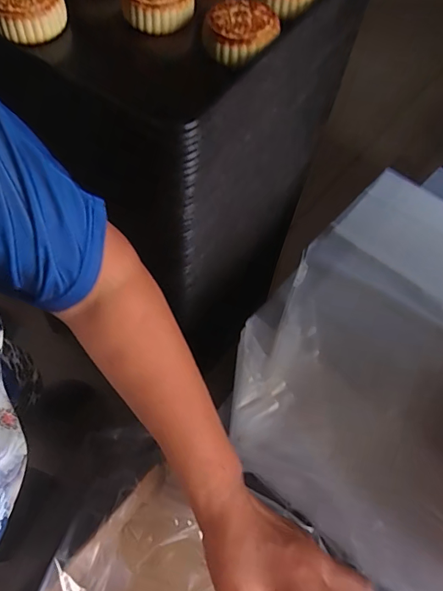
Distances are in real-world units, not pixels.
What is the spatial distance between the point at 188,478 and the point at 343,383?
0.34m

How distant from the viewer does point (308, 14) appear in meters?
0.47

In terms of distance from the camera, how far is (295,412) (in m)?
0.57

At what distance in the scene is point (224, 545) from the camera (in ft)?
0.99

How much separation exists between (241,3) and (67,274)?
338 millimetres

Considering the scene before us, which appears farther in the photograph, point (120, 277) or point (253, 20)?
point (253, 20)

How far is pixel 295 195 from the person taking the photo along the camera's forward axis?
79.9 centimetres

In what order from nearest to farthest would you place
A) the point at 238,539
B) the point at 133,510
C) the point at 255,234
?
the point at 238,539
the point at 133,510
the point at 255,234

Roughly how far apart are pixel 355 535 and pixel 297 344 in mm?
249

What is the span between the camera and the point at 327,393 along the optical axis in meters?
0.58

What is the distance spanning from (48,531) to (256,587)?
723 mm

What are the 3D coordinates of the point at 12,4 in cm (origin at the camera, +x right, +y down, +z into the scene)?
(-21.3, -28.9, 46.0)

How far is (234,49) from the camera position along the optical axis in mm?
445

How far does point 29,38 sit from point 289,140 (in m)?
0.32

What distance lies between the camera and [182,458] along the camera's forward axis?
317 millimetres

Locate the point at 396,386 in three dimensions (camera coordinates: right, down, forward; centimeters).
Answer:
(23.4, 12.9, 59.2)

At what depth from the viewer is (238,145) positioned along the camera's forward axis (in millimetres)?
475

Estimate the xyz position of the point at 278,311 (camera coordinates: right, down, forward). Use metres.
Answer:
(0.081, 0.031, 0.643)

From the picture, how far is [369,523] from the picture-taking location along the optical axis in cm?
49.7

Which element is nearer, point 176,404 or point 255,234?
point 176,404

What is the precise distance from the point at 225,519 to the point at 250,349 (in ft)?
1.02

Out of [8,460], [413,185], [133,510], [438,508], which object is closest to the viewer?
[8,460]

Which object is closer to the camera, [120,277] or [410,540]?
[120,277]
